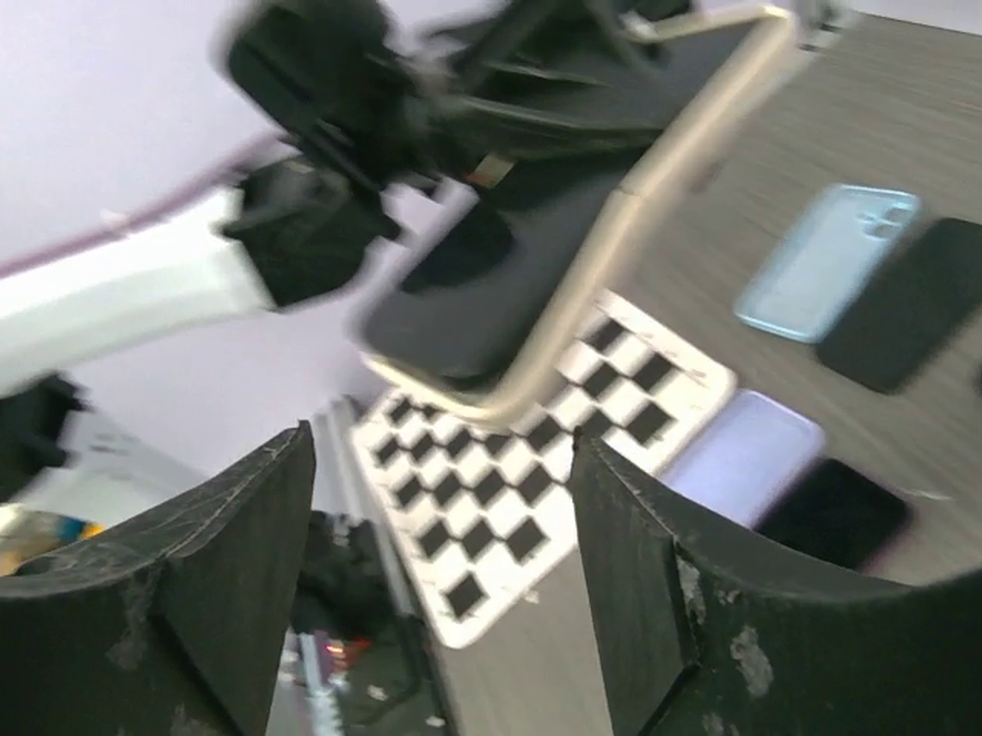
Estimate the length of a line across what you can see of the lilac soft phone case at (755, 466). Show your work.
True span: about 7.8 cm
Edges: (709, 425), (783, 492)
Span in pixels = sqrt((783 - 709)^2 + (492 - 425)^2) = 100 px
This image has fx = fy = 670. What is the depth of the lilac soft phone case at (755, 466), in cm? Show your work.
Depth = focal length * true span / span in pixels = 670 * 7.8 / 100 = 52.3 cm
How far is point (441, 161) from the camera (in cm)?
29.0
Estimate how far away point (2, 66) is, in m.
0.566
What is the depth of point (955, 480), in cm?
41.5
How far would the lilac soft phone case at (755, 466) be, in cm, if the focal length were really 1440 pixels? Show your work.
Depth = focal length * true span / span in pixels = 1440 * 7.8 / 100 = 112.3 cm
